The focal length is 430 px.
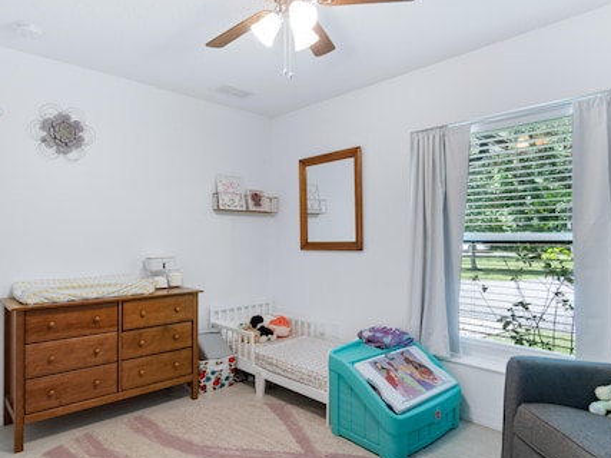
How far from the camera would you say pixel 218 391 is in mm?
3249

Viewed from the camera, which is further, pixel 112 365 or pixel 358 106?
pixel 358 106

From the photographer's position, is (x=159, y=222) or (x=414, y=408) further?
(x=159, y=222)

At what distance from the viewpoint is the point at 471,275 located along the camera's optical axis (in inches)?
120

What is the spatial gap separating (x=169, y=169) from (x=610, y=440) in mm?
3146

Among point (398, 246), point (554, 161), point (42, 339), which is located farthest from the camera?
point (398, 246)

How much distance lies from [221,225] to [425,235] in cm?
176

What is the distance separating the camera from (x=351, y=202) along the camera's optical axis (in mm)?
3565

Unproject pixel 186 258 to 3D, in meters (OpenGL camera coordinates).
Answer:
(-1.01, -0.25, -3.53)

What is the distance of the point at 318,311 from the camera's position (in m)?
3.77

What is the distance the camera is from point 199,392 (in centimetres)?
316

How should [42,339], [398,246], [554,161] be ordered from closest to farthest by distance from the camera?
[42,339] → [554,161] → [398,246]

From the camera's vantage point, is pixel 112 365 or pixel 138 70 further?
pixel 138 70

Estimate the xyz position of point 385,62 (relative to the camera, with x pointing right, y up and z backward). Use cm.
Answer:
(53, 112, -306)

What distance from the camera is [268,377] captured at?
10.2ft

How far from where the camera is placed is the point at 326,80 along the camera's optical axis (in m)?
3.36

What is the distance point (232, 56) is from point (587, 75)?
6.76 feet

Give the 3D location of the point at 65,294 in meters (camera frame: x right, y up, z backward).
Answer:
(-1.44, -0.39, -2.42)

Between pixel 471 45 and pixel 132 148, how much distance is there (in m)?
2.44

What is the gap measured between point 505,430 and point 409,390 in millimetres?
540

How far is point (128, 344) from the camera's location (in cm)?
266

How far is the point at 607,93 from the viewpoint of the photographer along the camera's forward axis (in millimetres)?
2505

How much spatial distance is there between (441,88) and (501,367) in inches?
73.7
